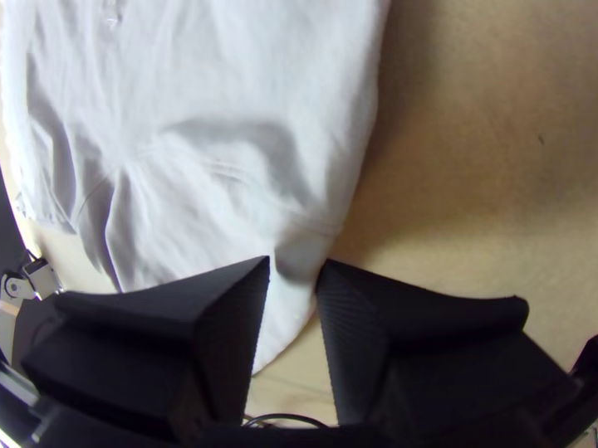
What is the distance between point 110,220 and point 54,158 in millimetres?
95

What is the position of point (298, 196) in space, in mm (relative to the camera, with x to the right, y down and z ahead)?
(0, -10, 105)

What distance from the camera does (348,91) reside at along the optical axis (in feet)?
0.270

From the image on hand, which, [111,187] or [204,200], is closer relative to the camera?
[204,200]

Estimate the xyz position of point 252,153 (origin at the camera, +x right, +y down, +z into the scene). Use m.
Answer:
(-0.017, -0.026, 0.104)

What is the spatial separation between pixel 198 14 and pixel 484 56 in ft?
0.388

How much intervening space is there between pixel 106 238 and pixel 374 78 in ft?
0.613

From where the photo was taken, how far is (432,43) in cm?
7.3

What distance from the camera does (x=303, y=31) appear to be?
0.080m

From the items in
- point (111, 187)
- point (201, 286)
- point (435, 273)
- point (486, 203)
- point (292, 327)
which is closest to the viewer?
point (201, 286)

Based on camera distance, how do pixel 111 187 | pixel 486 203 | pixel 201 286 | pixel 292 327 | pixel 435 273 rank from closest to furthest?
pixel 201 286 → pixel 486 203 → pixel 435 273 → pixel 292 327 → pixel 111 187

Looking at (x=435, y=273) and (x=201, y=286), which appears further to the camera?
(x=435, y=273)

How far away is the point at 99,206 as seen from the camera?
0.549ft

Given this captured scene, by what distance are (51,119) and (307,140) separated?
0.250 meters

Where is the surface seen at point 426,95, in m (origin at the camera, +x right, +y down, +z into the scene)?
(0.044, -0.042, 0.083)

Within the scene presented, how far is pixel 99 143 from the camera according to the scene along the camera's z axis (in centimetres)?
15.8

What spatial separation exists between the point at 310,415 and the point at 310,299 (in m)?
0.160

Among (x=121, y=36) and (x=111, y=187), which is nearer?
(x=121, y=36)

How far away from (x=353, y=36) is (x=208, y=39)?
66 mm

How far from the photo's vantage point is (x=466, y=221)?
9.7 centimetres

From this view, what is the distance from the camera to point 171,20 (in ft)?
0.330

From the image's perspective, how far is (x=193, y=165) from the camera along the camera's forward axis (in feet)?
0.394

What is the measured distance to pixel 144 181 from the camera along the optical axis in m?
0.143
